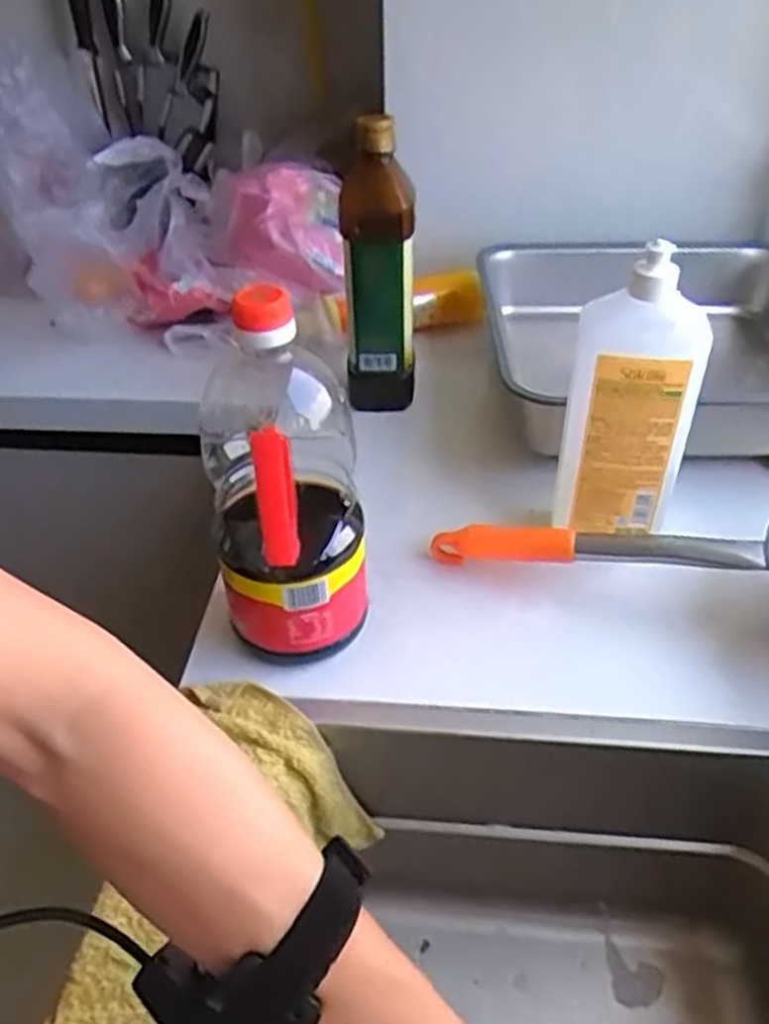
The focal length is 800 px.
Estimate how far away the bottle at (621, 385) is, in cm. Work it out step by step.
Endpoints: (658, 239), (615, 532)
True span ≈ 22.1 cm
Span in the image = √((658 - 615)² + (532 - 239)²) = 296 px
Depth = focal length × true span / span in the image = 800 × 22.1 / 296 = 59.7 cm
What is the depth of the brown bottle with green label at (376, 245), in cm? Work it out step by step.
Endpoints: (378, 112), (376, 411)
True span ≈ 28.3 cm
Span in the image = √((378 - 376)² + (411 - 112)²) = 299 px
Depth = focal length × true span / span in the image = 800 × 28.3 / 299 = 75.7 cm
